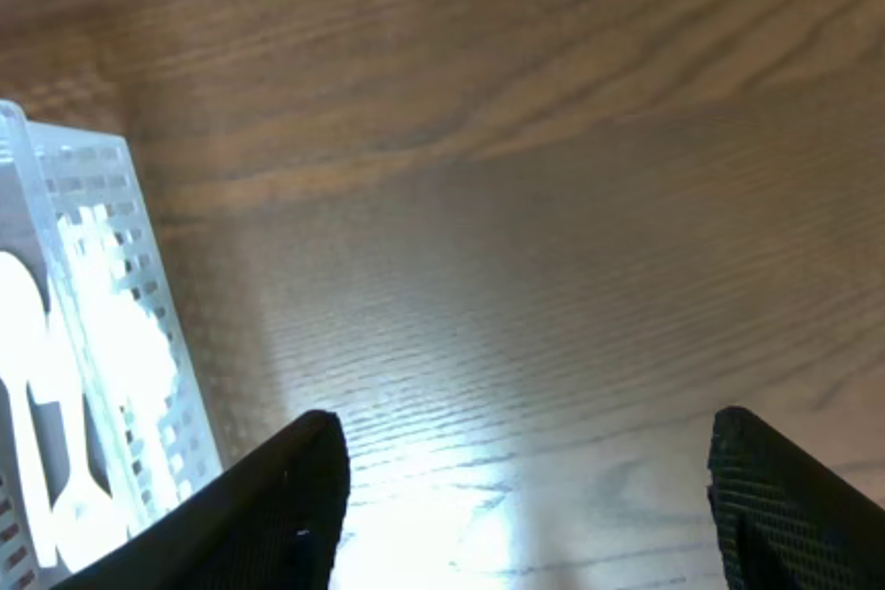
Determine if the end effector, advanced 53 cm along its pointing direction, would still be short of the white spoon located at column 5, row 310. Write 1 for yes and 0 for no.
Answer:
0
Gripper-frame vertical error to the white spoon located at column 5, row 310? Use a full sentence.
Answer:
The up/down move of the end effector in its own frame that lines it up with the white spoon located at column 5, row 310 is 11.3 cm down.
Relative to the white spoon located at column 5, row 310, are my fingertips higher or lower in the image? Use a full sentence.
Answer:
In the image, the fingertips appear lower than the white spoon located at column 5, row 310.
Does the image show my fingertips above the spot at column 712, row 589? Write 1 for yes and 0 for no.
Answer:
1.
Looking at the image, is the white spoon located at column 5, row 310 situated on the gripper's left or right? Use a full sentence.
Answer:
In this image, the white spoon located at column 5, row 310 sits on the gripper's left.
